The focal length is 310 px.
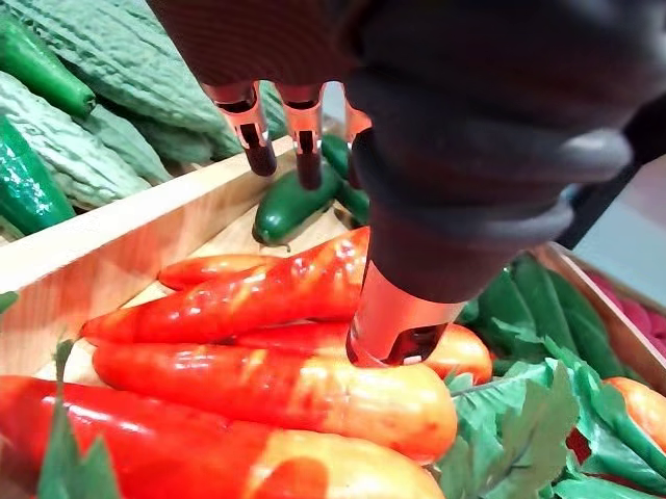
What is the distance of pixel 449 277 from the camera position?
6.5cm

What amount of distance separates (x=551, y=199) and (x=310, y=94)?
0.308ft

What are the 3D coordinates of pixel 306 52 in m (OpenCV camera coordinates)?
(-0.007, -0.044, 0.067)

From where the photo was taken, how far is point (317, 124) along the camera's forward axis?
0.151 m

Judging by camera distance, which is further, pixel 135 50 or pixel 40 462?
pixel 135 50

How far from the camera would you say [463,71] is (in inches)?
1.80

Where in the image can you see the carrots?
[281, 384]

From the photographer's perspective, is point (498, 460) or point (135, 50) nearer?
point (498, 460)

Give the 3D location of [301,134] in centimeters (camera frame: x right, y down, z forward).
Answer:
(-2.0, -6.2, 15.6)

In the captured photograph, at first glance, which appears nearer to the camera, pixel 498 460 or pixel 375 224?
pixel 375 224

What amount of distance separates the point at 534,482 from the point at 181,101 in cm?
30.0

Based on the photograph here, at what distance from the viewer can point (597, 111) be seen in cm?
4.4

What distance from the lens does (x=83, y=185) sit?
0.179m

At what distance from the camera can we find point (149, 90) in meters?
0.220

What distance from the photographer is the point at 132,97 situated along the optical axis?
21.8cm

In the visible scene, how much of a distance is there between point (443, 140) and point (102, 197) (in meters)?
0.203

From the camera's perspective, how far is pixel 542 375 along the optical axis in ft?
0.534
